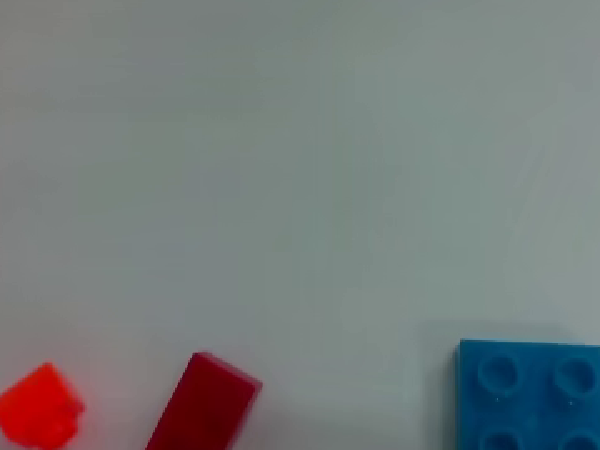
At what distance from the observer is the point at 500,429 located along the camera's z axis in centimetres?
21.7

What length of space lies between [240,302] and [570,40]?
10.6 centimetres

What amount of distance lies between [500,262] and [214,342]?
69mm

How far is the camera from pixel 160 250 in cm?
24.1

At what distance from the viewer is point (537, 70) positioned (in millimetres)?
255

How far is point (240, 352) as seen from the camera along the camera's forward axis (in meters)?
0.232

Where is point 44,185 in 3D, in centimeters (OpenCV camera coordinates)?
(-6.3, -1.0, 24.8)

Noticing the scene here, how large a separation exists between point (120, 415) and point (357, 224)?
71mm

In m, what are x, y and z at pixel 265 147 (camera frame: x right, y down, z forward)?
(-0.008, -0.019, 0.250)

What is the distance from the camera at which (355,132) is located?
251 millimetres

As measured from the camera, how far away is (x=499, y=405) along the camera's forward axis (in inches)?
8.67

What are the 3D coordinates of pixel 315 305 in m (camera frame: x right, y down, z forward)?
(0.004, 0.019, 0.236)

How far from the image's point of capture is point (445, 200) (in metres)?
0.244

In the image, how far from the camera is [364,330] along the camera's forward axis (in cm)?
23.3

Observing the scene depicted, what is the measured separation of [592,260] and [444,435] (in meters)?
0.054

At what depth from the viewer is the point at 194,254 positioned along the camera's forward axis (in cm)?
24.1

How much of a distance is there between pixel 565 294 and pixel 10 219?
13.2 centimetres

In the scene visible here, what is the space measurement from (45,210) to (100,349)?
38mm
